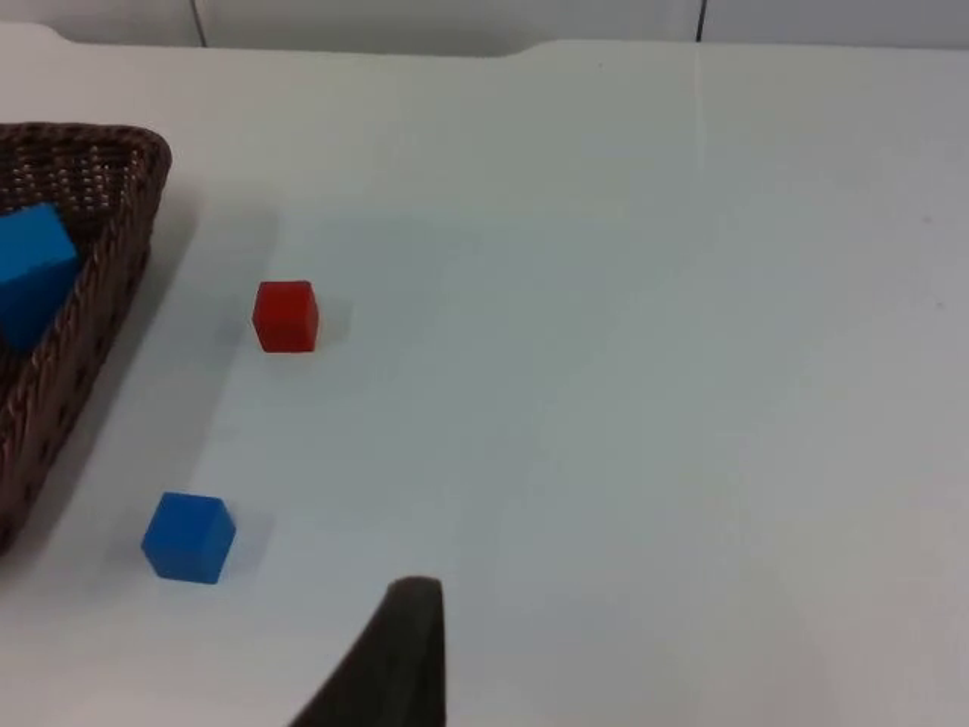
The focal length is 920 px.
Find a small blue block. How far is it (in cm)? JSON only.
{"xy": [190, 538], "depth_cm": 41.4}
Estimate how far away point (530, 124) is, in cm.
65.9
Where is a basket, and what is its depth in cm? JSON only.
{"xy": [94, 311], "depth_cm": 46.3}
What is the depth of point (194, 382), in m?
0.510
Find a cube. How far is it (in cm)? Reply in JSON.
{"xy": [28, 274], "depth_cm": 47.5}
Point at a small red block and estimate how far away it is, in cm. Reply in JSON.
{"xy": [283, 314], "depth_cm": 50.3}
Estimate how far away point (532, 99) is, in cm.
68.0
